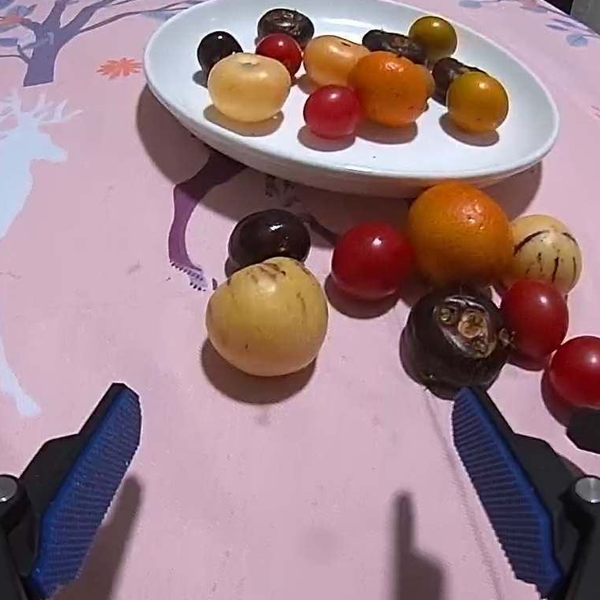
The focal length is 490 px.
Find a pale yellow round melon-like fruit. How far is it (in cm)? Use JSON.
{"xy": [269, 313], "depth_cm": 14.9}
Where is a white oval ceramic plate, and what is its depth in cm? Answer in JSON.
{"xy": [344, 13], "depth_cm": 36.2}
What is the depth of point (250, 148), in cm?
20.0
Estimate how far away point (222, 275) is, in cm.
20.0
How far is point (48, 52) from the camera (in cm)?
33.1
